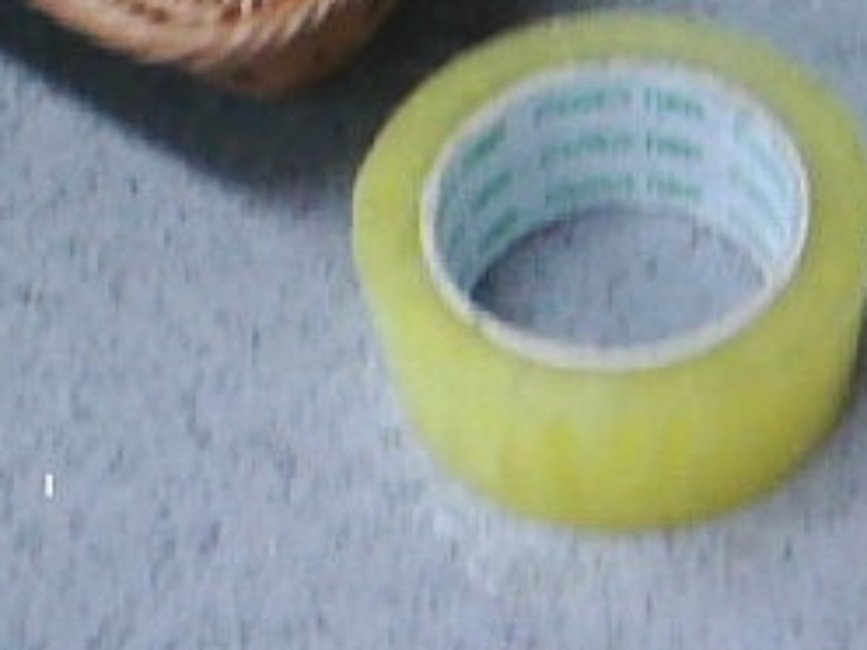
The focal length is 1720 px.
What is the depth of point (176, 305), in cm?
42.2
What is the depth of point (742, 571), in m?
0.371
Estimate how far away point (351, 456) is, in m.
0.395
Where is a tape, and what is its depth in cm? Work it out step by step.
Pixel: (571, 117)
Opposite edges: (617, 15), (617, 525)
Span in the image = 525 − 15 = 510 px
Actual span ≈ 11.6 cm
Distance = focal length × actual span ÷ span in the image = 1720 × 11.6 ÷ 510 = 39.1 cm
